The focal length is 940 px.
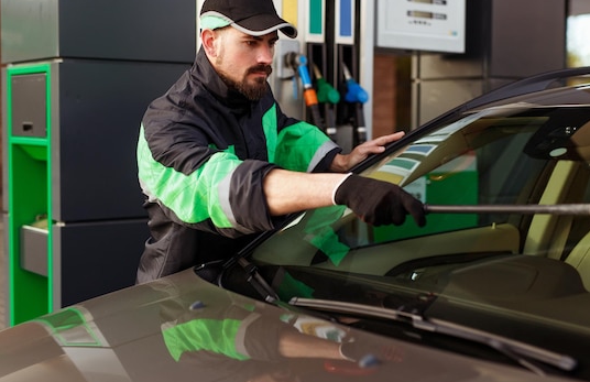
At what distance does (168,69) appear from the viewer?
4.92m

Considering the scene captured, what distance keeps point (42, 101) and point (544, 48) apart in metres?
4.60

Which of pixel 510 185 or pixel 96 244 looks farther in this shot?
pixel 96 244

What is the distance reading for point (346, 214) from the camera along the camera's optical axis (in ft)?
8.41

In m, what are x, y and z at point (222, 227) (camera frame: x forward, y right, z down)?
(2.43, -0.19, 0.09)

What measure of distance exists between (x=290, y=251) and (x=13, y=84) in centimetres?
309

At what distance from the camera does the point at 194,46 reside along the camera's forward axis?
197 inches

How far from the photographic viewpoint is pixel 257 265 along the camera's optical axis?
7.92 feet

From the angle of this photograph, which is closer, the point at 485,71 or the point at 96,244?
the point at 96,244

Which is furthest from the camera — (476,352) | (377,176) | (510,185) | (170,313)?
(510,185)

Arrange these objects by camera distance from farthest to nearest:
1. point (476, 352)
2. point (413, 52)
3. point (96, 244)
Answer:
point (413, 52)
point (96, 244)
point (476, 352)

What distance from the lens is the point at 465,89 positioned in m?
7.46

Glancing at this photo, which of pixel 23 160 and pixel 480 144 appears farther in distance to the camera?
pixel 23 160

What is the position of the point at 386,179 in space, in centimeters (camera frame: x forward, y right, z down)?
(257, 25, -3)

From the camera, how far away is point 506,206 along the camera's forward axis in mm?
1883

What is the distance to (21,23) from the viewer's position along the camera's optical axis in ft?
16.1

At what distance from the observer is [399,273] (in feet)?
7.54

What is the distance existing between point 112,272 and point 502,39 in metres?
3.96

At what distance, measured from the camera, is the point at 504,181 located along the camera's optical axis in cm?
312

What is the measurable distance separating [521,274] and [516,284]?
69 millimetres

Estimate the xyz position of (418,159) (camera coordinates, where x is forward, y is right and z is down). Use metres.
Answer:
(2.66, 0.35, -0.09)

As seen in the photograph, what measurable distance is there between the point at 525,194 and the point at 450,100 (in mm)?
4729

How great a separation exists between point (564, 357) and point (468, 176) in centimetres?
182
